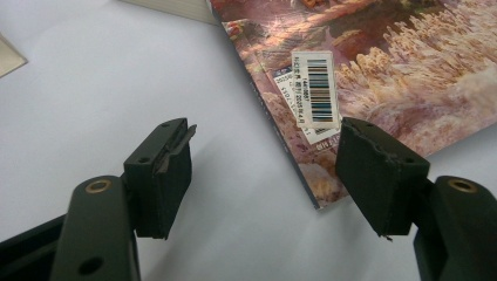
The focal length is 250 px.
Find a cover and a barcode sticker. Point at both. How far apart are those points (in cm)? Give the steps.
Cover: at (413, 47), depth ≈ 11.4 cm
Barcode sticker: at (317, 102), depth ≈ 10.3 cm
Gap in the image plane ≈ 5.4 cm
Depth gap = 11.4 − 10.3 = 1.1 cm
Total distance = √(gap in the image plane² + depth gap²) = √(5.4² + 1.1²) = 5.5 cm
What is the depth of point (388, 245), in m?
0.099
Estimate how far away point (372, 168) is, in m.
0.074
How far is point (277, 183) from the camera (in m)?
0.108
